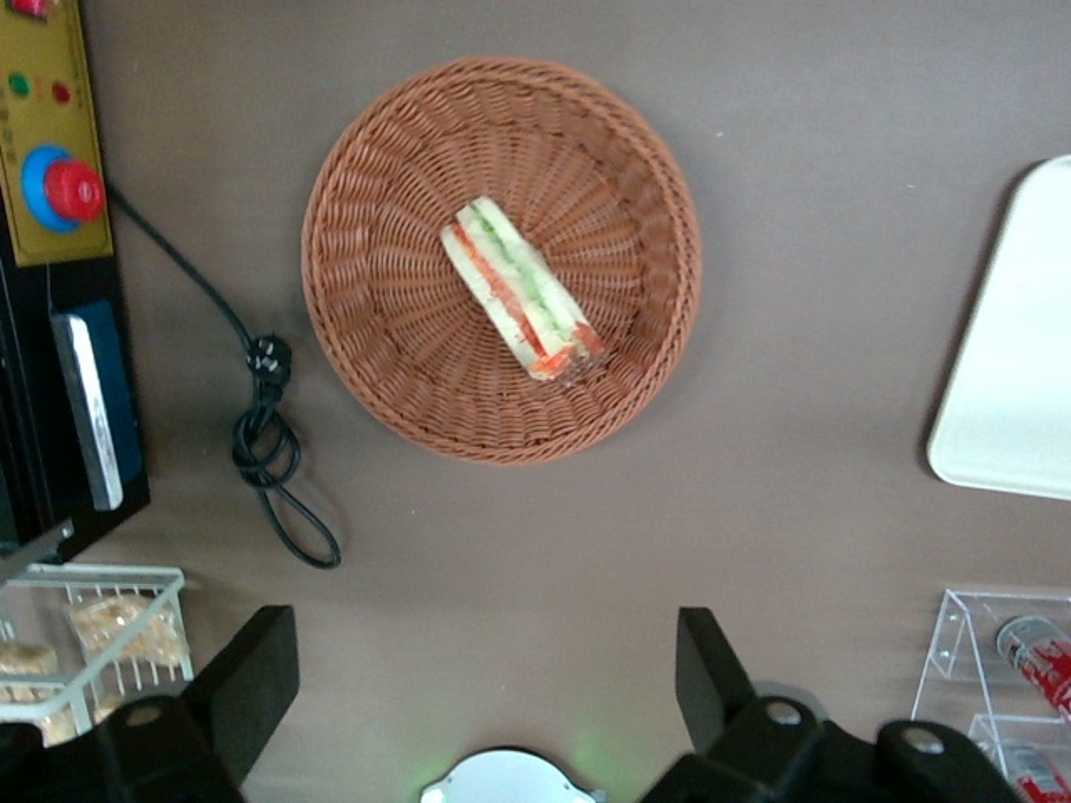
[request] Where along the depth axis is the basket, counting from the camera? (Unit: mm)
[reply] about 525 millimetres
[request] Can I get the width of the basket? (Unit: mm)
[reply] about 289 millimetres
